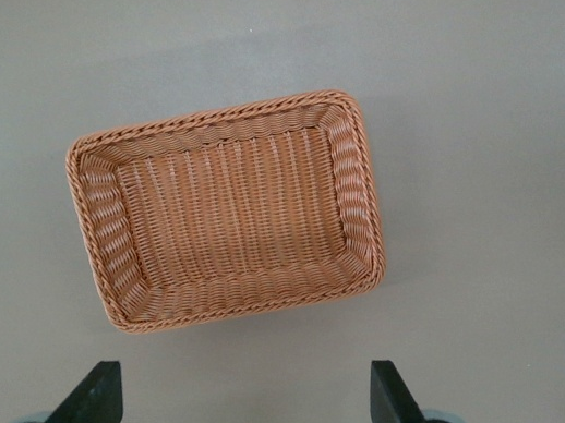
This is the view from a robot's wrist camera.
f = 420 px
Can you estimate how wide the brown basket actually is? Measure in cm. Tell me briefly.
Just about 23.9 centimeters.
The brown basket — how long is it? Measure in cm. Tell me briefly.
My estimate is 33.8 centimeters.
